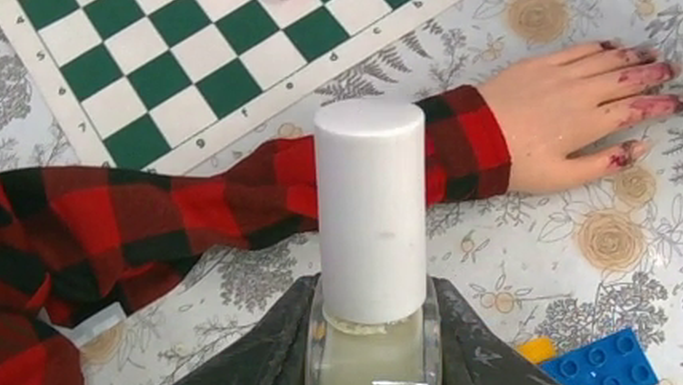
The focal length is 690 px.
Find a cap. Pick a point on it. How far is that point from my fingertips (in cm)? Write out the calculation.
Where the fingertips would meet: pixel (376, 292), depth ≈ 14.9 cm
Cap: pixel (371, 130), depth ≈ 8.9 cm
Ahead = object depth - fingertip depth = 8.9 - 14.9 = -6.0 cm
Right of the fingertips ≈ 0.0 cm
Down from the fingertips ≈ -2.8 cm
Total distance = √(ahead² + right² + down²) = √((-6.0)² + 0.0² + (-2.8)²) = 6.6 cm
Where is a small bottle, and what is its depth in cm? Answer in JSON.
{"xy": [375, 309], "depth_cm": 9.7}
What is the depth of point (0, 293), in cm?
37.0
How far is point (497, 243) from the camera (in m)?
0.431
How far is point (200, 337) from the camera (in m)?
0.419
